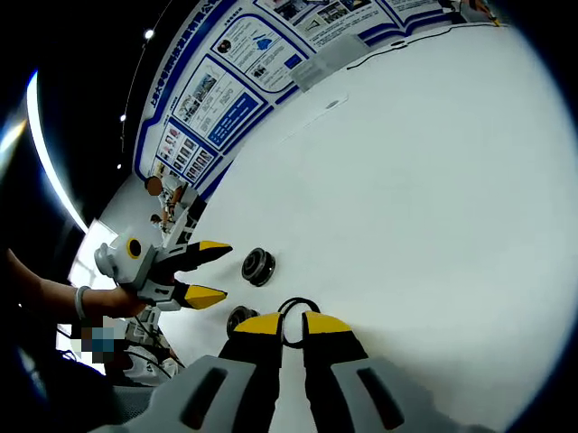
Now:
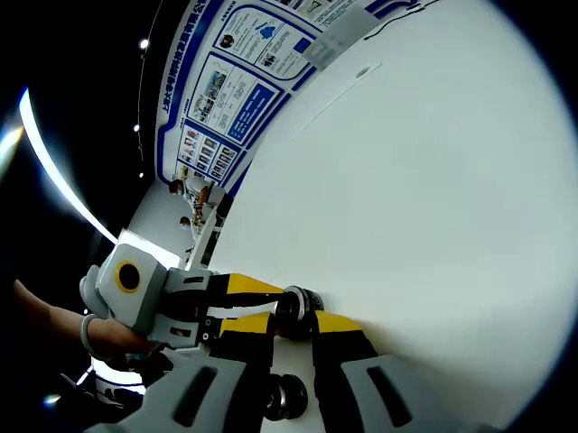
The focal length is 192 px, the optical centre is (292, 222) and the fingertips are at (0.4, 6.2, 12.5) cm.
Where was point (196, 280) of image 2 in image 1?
[178, 249]
